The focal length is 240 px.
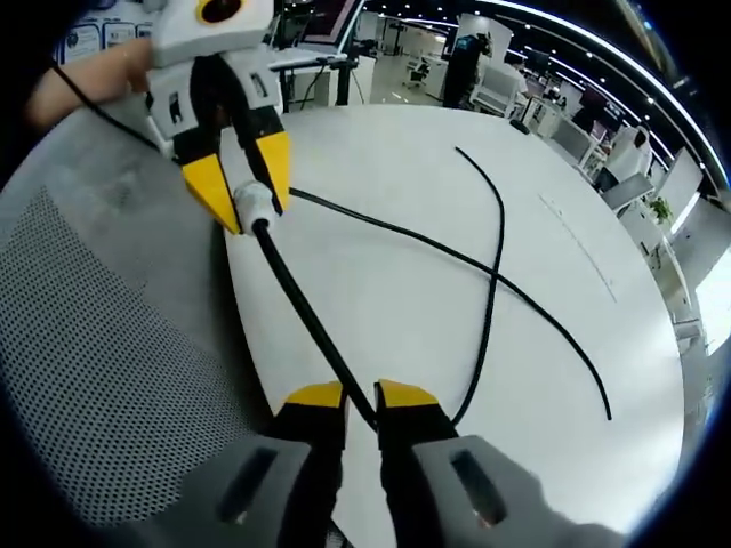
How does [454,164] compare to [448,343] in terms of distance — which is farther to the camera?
[454,164]

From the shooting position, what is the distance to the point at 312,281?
0.227 m

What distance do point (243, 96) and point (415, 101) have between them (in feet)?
12.829

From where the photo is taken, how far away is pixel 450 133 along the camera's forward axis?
1.611 ft

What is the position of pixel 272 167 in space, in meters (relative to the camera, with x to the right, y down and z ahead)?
(-0.053, -0.062, 0.120)

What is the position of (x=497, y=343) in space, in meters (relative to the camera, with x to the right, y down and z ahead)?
(0.134, 0.069, 0.214)

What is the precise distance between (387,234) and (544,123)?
4.878m

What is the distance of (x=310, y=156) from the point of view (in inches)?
13.64

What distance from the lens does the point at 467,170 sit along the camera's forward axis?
1.280 feet

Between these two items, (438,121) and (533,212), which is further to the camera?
(438,121)

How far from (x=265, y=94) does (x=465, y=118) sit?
2.441 ft

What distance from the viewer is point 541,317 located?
237mm

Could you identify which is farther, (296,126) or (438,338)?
(296,126)

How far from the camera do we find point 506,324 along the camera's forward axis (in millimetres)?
226

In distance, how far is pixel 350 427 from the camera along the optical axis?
0.160 metres

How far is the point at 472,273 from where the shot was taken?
257 millimetres

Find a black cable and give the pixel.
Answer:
(304,308)

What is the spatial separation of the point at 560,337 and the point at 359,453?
10.60 inches

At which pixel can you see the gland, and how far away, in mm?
(252, 207), 107 mm
